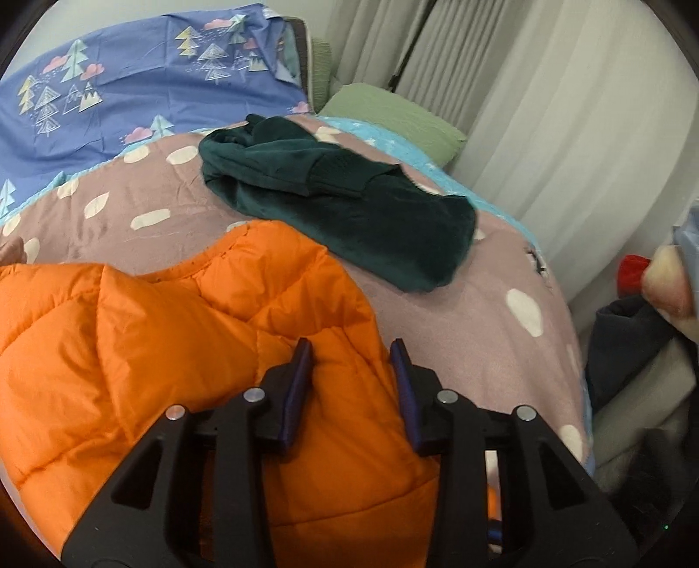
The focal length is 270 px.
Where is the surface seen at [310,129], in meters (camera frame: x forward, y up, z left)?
(0.638, 0.398, 0.104)

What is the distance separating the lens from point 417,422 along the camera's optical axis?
7.1 centimetres

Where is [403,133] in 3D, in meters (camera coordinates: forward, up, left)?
(0.743, 0.450, -0.168)

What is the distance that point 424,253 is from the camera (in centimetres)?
27.4

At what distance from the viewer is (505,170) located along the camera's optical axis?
0.756 m

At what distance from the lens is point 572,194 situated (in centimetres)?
61.5

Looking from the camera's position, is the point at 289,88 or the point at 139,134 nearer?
the point at 139,134

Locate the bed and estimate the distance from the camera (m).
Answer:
[459, 315], 0.282 m

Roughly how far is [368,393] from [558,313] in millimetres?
464

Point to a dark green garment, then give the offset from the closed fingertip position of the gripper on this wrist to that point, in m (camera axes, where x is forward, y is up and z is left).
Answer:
[341, 205], offset (0.173, 0.119, 0.009)

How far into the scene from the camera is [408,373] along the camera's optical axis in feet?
0.311

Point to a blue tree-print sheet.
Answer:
(130,88)

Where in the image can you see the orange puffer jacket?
(183, 349)

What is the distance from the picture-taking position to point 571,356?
0.320 metres

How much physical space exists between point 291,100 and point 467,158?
676 mm

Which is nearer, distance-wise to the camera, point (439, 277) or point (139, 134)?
point (439, 277)

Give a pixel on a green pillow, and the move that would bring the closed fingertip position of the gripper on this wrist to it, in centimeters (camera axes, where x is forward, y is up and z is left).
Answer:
(393, 114), offset (64.5, 58.5, -14.8)

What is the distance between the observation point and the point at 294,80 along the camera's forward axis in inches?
30.96

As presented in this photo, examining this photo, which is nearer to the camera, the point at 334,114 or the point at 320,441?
the point at 320,441

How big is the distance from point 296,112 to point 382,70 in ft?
1.434

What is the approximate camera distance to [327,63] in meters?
0.899

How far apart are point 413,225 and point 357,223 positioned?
0.222 feet
